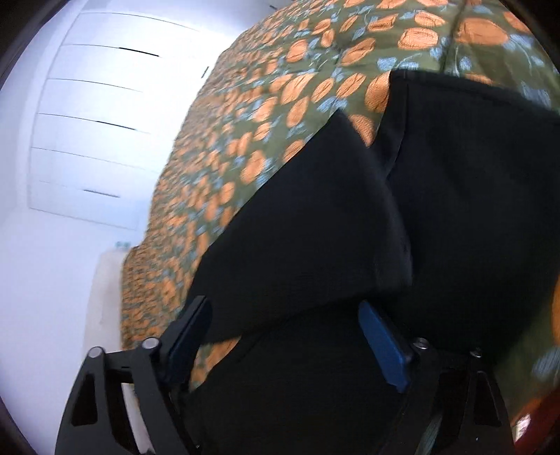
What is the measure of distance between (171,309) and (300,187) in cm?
59.4

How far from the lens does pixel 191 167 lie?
582 mm

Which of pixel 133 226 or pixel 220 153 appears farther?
pixel 133 226

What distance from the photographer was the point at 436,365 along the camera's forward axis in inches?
1.82

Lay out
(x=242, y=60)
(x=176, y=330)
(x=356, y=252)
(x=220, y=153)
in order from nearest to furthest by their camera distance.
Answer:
(x=176, y=330) < (x=356, y=252) < (x=220, y=153) < (x=242, y=60)

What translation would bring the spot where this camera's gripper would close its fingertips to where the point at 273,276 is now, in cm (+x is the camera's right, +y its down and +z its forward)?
(-0.8, -0.8, 4.3)

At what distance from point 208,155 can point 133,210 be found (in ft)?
7.21

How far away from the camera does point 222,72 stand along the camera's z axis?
0.68 meters

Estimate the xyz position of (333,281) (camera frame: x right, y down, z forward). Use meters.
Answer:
(0.030, 0.024, 0.123)

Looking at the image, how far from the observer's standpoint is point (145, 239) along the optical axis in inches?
59.40

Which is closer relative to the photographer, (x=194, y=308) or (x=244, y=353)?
(x=194, y=308)

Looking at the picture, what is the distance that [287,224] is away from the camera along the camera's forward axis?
17.2 centimetres

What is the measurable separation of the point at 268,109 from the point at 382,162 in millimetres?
223

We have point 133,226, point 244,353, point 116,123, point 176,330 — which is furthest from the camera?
point 133,226

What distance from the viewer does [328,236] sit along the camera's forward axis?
13.5 centimetres

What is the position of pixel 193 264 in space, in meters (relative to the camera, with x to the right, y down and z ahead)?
(-0.188, 0.050, 0.423)

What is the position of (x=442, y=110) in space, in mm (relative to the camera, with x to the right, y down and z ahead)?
(80, -66, 70)

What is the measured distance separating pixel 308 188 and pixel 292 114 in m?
0.12

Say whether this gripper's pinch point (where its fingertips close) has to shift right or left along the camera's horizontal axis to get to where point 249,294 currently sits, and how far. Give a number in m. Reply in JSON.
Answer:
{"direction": "left", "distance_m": 0.033}

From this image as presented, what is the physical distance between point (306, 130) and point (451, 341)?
201 mm

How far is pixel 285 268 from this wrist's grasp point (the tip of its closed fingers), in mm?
37

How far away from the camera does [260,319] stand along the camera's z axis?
6.97 inches

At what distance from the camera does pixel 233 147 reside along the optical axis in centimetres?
33.4

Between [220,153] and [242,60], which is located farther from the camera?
[242,60]

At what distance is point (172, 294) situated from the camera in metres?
0.57

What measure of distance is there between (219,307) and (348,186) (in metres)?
0.21

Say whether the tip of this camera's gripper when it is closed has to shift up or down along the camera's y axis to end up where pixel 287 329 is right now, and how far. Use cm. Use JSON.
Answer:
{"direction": "down", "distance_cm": 2.9}
